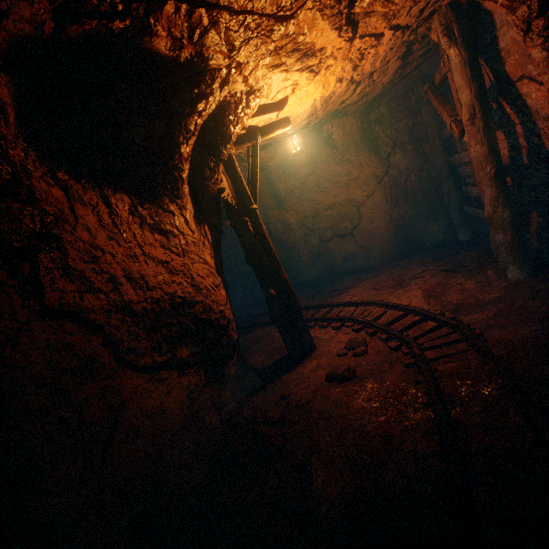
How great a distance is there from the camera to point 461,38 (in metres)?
4.16

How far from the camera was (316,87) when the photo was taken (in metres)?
4.82

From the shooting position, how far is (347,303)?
6.58 metres

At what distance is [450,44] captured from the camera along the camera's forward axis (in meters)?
4.25

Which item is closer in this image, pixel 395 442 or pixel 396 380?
pixel 395 442

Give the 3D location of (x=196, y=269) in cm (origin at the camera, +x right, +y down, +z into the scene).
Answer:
(-114, -7, 399)

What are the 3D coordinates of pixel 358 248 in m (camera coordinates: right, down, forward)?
(2.84, -0.89, 9.30)

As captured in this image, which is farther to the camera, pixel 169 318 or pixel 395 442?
pixel 169 318

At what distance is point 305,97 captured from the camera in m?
5.00

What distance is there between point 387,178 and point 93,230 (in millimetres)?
8017

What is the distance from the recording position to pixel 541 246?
490 centimetres

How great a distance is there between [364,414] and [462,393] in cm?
109

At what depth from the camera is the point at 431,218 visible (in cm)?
849

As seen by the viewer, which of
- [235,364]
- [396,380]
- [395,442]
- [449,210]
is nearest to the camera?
[395,442]

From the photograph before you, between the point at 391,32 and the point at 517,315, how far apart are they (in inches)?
184

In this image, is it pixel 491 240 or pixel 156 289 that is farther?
pixel 491 240

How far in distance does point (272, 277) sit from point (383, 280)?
358 centimetres

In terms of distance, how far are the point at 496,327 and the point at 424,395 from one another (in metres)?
1.84

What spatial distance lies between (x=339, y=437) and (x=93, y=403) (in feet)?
8.49

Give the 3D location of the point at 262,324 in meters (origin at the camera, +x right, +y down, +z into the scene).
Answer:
(-0.35, 1.43, 7.82)

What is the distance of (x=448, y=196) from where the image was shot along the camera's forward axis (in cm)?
780

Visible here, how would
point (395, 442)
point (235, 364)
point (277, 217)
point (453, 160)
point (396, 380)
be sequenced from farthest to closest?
point (277, 217) → point (453, 160) → point (235, 364) → point (396, 380) → point (395, 442)

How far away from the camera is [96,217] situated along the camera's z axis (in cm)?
295
